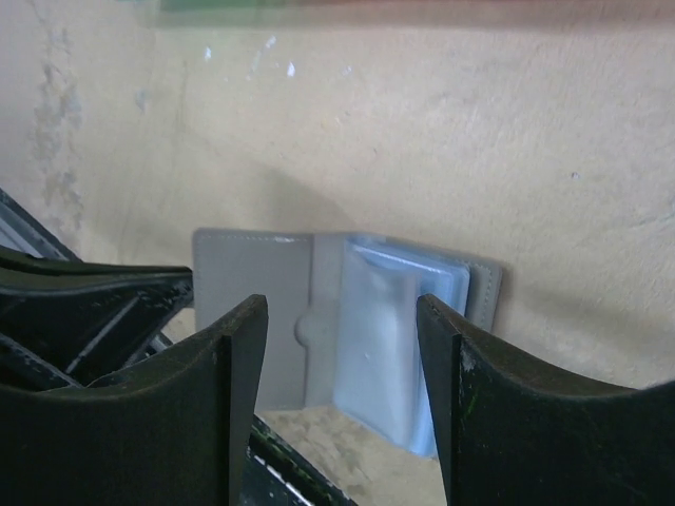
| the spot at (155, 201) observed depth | 13 in |
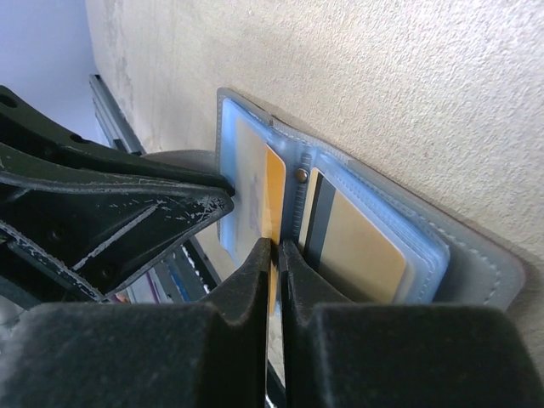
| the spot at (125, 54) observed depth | 14 in |
